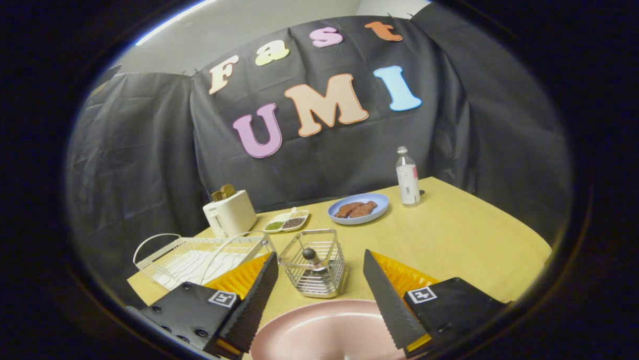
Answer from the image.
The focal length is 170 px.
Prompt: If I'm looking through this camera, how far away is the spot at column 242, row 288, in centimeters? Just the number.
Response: 7.8

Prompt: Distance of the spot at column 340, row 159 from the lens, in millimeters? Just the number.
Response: 860

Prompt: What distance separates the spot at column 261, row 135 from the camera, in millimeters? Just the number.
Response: 916

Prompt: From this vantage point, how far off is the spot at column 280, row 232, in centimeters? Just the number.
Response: 55.8

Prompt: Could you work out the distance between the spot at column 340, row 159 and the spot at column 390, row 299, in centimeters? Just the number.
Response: 81.6

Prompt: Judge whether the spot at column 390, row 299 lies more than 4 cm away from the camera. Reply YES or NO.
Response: YES

